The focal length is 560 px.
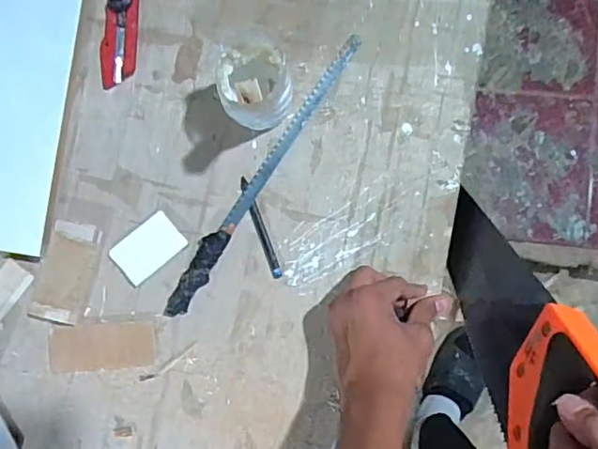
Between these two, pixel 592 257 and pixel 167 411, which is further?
pixel 592 257

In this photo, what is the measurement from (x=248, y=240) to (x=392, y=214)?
5.57 inches

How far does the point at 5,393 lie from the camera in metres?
0.529

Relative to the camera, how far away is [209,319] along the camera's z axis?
53.7cm

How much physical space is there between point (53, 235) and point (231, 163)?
0.178m

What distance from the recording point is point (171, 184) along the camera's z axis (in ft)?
1.779

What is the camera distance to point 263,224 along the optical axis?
539mm

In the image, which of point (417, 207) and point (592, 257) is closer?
point (417, 207)

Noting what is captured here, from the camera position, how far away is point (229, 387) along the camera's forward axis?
0.533m

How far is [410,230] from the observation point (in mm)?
542

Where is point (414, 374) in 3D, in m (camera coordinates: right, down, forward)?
(0.090, 0.117, 0.439)

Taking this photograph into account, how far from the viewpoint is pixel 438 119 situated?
1.794 ft

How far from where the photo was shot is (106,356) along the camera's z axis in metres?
0.529

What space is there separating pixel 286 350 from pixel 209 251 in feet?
0.393

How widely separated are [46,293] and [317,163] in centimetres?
28.1

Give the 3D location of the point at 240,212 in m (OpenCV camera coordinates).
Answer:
(-0.056, -0.011, 0.538)

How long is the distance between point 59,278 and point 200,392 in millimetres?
168

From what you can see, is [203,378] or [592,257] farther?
[592,257]

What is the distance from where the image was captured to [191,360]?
1.751 ft

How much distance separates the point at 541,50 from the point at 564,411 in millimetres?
984

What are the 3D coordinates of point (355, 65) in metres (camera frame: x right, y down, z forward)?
(0.055, -0.155, 0.546)
